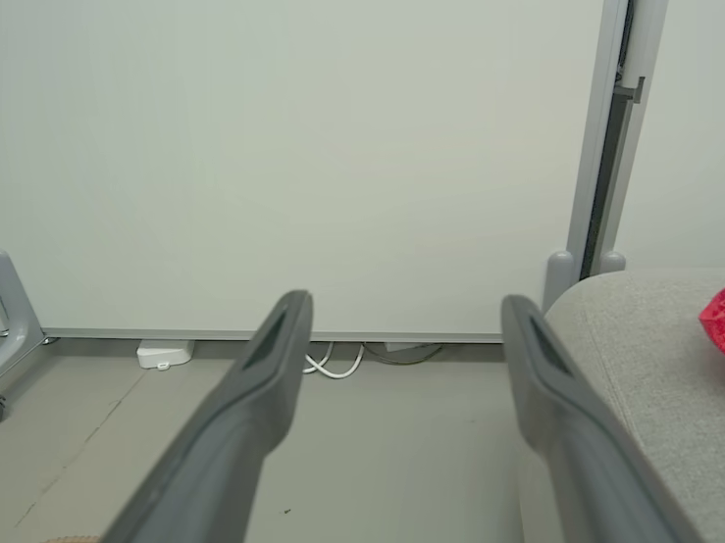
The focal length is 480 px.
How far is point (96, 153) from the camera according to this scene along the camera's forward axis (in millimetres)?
759

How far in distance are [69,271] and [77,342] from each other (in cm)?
23.1

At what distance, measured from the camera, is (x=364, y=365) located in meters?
0.898

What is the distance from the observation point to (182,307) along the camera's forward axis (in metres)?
0.877

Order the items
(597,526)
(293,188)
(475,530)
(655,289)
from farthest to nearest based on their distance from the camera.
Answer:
(293,188), (475,530), (655,289), (597,526)

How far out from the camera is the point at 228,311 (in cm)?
86.9

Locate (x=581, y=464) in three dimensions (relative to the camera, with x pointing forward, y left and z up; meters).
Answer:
(0.064, -0.031, -0.028)

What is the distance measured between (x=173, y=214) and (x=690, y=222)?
2.643ft

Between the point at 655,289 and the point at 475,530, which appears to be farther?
the point at 475,530

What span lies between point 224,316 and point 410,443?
0.399 m

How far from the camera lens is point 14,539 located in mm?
634

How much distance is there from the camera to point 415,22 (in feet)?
2.008

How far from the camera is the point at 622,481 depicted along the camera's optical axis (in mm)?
60

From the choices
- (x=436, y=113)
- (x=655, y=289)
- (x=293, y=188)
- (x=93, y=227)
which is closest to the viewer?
(x=655, y=289)

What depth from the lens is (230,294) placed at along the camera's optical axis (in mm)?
852

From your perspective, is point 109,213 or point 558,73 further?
point 109,213

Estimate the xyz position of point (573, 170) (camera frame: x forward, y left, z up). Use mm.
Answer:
(672, -306, 148)

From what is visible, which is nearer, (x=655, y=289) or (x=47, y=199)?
(x=655, y=289)

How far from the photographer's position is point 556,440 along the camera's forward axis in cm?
7.2

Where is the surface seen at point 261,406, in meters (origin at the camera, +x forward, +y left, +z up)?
(0.081, 0.017, -0.023)

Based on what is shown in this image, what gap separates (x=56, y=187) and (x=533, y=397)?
2.932 feet

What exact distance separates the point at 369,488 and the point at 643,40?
701 millimetres

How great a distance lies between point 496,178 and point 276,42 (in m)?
0.355
